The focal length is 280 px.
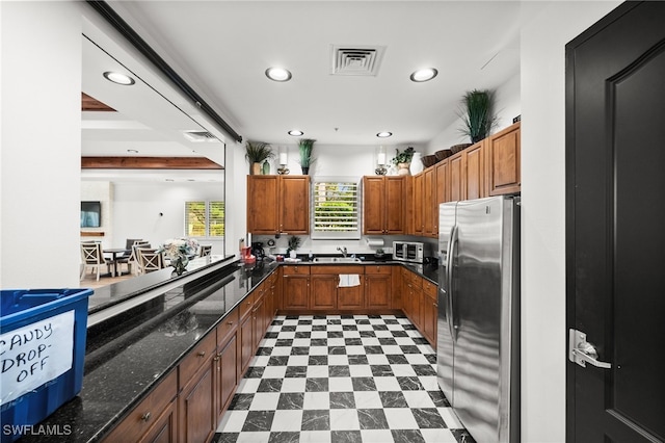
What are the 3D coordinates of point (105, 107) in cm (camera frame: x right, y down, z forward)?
(-198, -99, 243)

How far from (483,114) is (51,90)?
325 centimetres

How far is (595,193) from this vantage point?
1.10m

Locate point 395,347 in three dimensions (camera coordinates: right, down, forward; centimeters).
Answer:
(76, 153, 336)

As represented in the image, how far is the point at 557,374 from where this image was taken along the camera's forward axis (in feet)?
4.38

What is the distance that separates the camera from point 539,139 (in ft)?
4.82

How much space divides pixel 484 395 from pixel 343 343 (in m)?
1.94

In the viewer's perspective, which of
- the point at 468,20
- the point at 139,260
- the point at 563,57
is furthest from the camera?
the point at 139,260

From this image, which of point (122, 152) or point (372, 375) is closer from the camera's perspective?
point (372, 375)

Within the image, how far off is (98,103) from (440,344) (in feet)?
12.0

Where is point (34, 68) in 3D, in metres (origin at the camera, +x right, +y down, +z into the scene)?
(-1.29, -0.66, 1.20)

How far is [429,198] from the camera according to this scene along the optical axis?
3.86 m

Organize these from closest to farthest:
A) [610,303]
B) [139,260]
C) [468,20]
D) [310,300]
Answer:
[610,303] < [468,20] < [139,260] < [310,300]

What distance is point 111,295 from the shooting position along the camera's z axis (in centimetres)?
178

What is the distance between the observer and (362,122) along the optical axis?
12.7 feet

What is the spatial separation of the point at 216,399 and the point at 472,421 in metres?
1.73

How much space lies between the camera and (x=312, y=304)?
4492 millimetres

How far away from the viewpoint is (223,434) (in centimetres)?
196

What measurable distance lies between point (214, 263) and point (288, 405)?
1.82 metres

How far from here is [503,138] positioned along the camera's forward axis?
2199mm

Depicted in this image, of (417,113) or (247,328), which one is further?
(417,113)

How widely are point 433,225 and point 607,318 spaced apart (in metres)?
2.70

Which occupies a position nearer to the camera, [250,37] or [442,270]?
[250,37]
